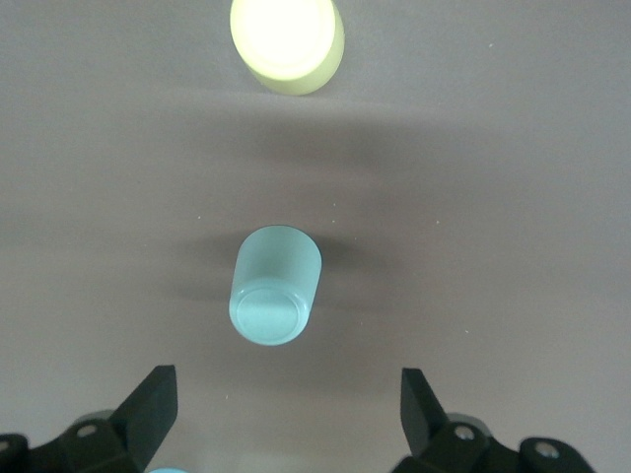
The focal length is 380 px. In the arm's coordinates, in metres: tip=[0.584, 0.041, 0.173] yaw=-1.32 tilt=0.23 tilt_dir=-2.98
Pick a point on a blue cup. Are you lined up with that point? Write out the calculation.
Blue cup: at (279, 260)
Where the gripper would land: (307, 241)
Error right in the picture ≈ -0.020 m
Error up in the picture ≈ 0.000 m
Picture right, in the arm's axes = (cos(yaw), sin(yaw)) = (cos(-1.32), sin(-1.32)) = (0.248, -0.969)
Picture up, in the arm's axes = (-sin(yaw), cos(yaw)) = (0.969, 0.248)
Move = error right × picture right + error up × picture up = -0.020 × (0.248, -0.969) + 0.000 × (0.969, 0.248) = (-0.005, 0.019) m
Target = tip + move = (0.584, 0.041) + (-0.005, 0.019) = (0.579, 0.060) m
Length of the move = √((-0.005)² + 0.019²) = 0.01965 m
Lined up (within 0.02 m)? 0.01965 < 0.02, so yes
